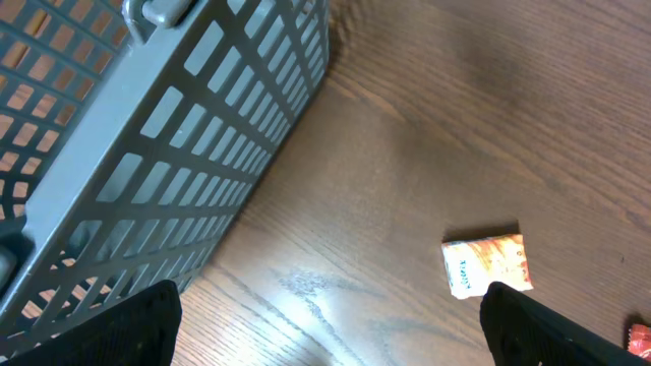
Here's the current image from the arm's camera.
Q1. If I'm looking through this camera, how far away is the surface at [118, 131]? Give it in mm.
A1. 124 mm

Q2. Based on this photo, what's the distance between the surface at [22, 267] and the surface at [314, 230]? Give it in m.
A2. 0.268 m

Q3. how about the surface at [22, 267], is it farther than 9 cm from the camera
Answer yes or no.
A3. yes

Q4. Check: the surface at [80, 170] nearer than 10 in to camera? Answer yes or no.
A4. yes

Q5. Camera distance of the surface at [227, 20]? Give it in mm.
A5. 155 mm

